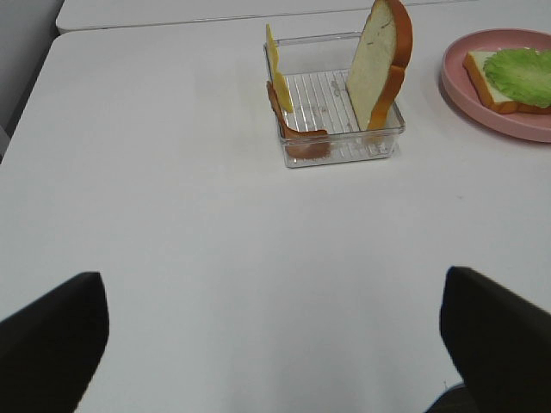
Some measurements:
What's the range from the camera to pixel 271,350? Give it in centimetres. A rough figure will do. Tell me briefly. -> The image puts pixel 271,350 at a depth of 35 centimeters.
What's the range from the camera to pixel 49,329? Give it in centimetres. A rough figure will do. Tell me briefly. -> The image puts pixel 49,329 at a depth of 9 centimeters.
What's the range from the camera to pixel 414,14? Give it in centimetres. A rough figure will do. Tell me briefly. -> The image puts pixel 414,14 at a depth of 68 centimeters.
What's the range from the camera to pixel 187,77? Give it in centimetres. A rough figure will do. Tell me briefly. -> The image puts pixel 187,77 at a depth of 59 centimeters.
What's the range from the camera to pixel 133,82? Give it in centimetres. A rough figure will do. Tell me briefly. -> The image puts pixel 133,82 at a depth of 59 centimeters.
What's the range from the camera to pixel 186,200? Give it in centimetres. A rough figure will do. Tell me briefly. -> The image puts pixel 186,200 at a depth of 46 centimeters.
Say how far pixel 271,350 is from pixel 186,200. Give it in centimetres. A rough figure will do. Tell me briefly. -> The estimated distance from pixel 186,200 to pixel 271,350 is 18 centimeters.
how far pixel 265,177 from pixel 187,77
Give it in centimetres. A rough figure will do. Tell me briefly. -> Between pixel 265,177 and pixel 187,77, the distance is 22 centimeters.
